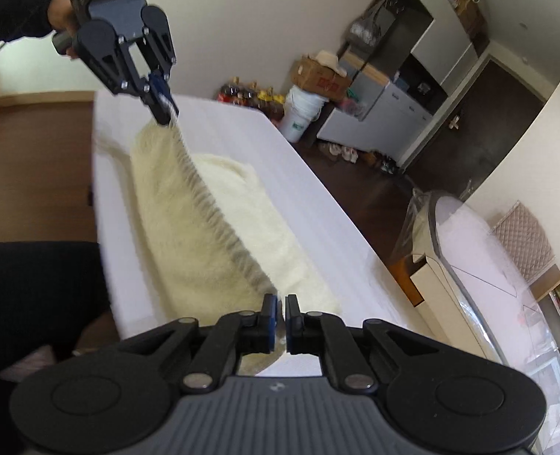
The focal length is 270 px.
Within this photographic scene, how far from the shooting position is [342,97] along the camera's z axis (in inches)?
81.56

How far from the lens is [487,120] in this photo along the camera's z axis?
2370 millimetres

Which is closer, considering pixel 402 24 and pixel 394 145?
pixel 402 24

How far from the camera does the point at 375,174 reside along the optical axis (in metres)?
2.777

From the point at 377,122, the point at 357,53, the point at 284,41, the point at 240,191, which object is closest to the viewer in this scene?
the point at 240,191

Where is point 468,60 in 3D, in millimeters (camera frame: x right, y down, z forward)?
(2153, -1942, 2136)

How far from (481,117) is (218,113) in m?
3.369

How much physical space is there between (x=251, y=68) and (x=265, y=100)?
0.992ft

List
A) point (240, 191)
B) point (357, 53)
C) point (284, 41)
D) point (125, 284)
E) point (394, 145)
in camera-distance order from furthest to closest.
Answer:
point (394, 145) > point (357, 53) > point (284, 41) > point (240, 191) > point (125, 284)

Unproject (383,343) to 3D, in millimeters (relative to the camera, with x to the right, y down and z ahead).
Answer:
(30, 33, 69)

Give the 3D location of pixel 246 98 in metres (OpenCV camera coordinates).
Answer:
(-0.238, -0.927, 1.795)

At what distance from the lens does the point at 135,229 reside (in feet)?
0.803

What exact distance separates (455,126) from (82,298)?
3.688m

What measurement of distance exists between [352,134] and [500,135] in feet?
6.145

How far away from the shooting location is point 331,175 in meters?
2.162

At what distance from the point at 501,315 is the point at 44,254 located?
29.05 inches

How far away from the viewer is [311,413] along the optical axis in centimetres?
4.7

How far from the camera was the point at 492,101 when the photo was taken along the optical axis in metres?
2.270

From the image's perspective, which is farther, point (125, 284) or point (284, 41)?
point (284, 41)

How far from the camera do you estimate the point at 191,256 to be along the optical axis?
7.46 inches

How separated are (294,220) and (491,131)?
3.348 meters

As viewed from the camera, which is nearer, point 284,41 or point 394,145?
point 284,41

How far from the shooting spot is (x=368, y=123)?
95.25 inches
